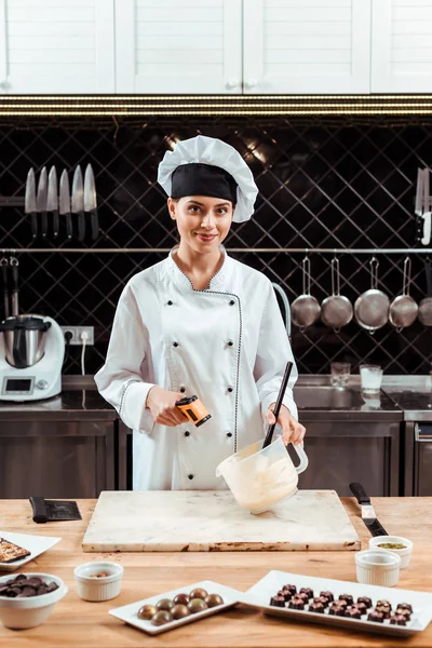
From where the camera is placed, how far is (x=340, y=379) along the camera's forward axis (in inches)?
140

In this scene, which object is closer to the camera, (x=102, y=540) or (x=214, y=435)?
(x=102, y=540)

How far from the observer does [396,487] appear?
122 inches

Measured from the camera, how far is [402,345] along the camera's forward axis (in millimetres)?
3666

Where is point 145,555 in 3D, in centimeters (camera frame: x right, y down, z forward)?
(-14, 45, 165)

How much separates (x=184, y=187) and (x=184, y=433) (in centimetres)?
63

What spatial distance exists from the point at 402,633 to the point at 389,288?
2.49 metres

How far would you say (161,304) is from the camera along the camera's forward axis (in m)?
2.25

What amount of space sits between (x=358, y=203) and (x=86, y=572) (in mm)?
2514

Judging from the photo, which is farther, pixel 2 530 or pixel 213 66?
pixel 213 66

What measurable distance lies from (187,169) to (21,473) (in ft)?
4.96

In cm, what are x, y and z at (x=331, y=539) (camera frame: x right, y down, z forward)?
(23, 43, 169)

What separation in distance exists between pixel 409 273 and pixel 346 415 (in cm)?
85

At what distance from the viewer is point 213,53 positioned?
318 cm

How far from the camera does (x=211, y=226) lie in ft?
6.95

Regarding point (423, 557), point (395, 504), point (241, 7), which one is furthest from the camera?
point (241, 7)

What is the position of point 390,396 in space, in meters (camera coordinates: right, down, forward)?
(0.68, 0.28, 3.34)

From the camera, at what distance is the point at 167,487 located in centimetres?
223

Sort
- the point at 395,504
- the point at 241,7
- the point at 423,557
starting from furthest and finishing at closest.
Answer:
the point at 241,7 → the point at 395,504 → the point at 423,557

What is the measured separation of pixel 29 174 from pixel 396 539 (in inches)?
95.1

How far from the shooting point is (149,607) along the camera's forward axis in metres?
1.35

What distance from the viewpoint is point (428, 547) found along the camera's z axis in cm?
169

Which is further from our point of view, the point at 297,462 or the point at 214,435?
the point at 297,462
